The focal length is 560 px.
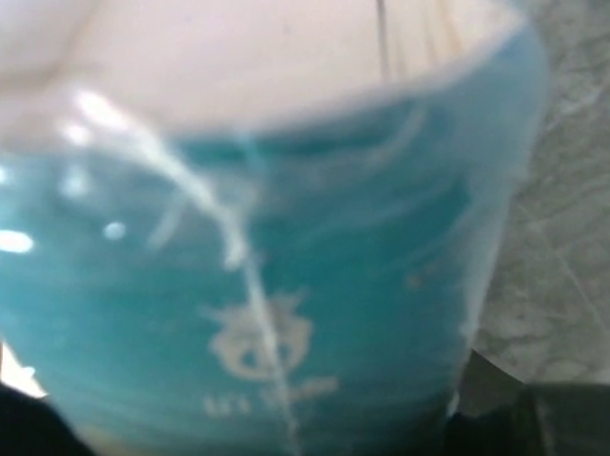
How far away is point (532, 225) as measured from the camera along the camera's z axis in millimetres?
202

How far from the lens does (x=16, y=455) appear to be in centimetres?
3.4

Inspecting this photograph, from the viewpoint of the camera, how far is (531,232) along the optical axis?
203 millimetres

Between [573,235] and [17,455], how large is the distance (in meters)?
0.194

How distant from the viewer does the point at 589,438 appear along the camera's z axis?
0.100 ft

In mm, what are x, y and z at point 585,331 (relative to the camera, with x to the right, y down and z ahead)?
(102, 38, 195)

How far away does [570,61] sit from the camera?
182 mm

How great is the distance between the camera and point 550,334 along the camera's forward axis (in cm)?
20.5

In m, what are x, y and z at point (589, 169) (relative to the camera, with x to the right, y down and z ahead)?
(0.098, -0.020, 0.184)

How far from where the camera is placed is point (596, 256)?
187mm

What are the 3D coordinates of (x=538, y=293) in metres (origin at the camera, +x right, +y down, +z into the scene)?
(0.089, 0.025, 0.206)

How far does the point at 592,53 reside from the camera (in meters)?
0.176

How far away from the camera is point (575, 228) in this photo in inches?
7.53
